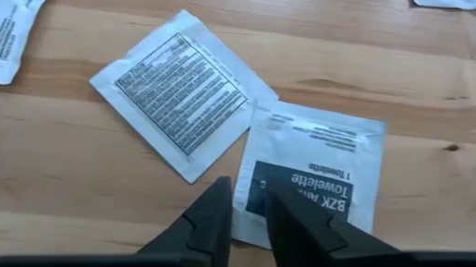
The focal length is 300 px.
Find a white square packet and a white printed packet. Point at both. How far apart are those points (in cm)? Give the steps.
White square packet: at (314, 149), depth: about 11.2 cm
White printed packet: at (181, 87), depth: about 11.2 cm
Offset in the image plane: about 5.5 cm
Depth offset = 11.2 - 11.2 = 0.0 cm
Total distance = sqrt(offset in the image plane^2 + depth offset^2) = sqrt(5.5^2 + 0.0^2) = 5.5 cm
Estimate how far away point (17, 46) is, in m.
0.112
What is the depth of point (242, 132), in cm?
10.9
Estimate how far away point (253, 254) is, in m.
0.099
